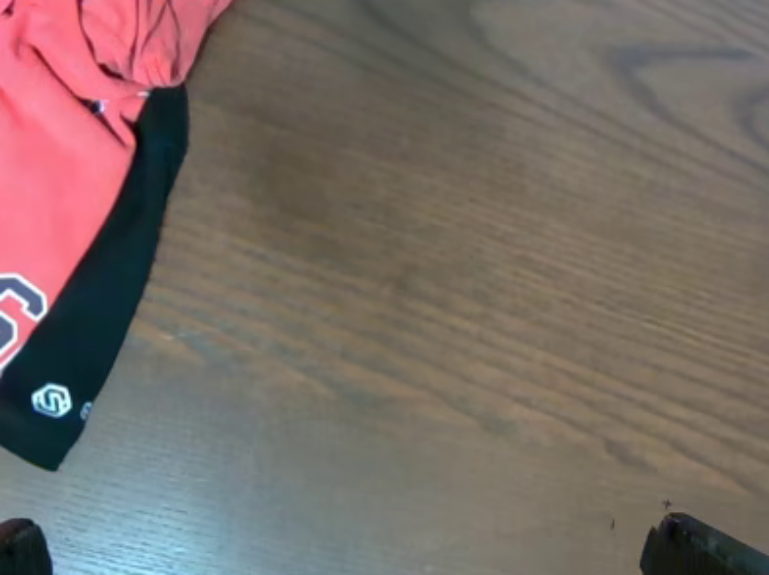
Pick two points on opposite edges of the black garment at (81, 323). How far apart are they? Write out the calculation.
Physical size ≈ 19.1 cm
Edges: (12, 450), (187, 133)
Apparent size = √((187 − 12)² + (450 − 133)²) = 362 px
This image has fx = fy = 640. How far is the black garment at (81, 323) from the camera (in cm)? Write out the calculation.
Distance from the camera = focal length × physical size ÷ apparent size = 640 × 19.1 ÷ 362 = 33.8 cm
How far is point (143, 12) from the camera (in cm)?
31.1
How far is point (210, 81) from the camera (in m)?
0.362
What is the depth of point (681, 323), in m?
0.400
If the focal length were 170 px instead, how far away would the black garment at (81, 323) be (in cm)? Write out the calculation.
Distance from the camera = focal length × physical size ÷ apparent size = 170 × 19.1 ÷ 362 = 9.0 cm
